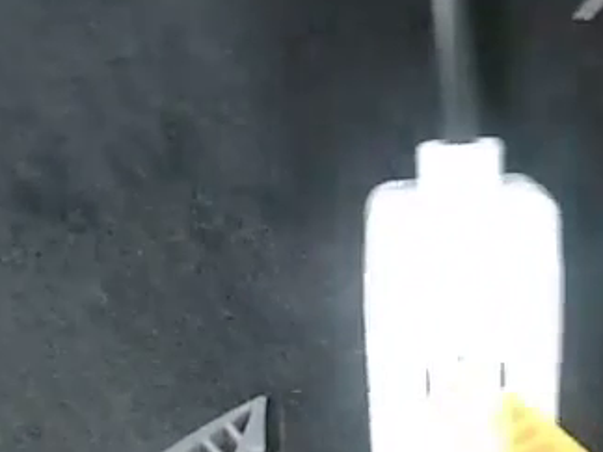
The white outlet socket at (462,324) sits 13.4 centimetres from the camera.
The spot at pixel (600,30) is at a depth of 13.7 centimetres.
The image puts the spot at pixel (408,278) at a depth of 13.4 centimetres.
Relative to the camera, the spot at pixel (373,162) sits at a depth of 14.5 centimetres.
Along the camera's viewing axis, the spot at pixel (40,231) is 15.1 centimetres out.
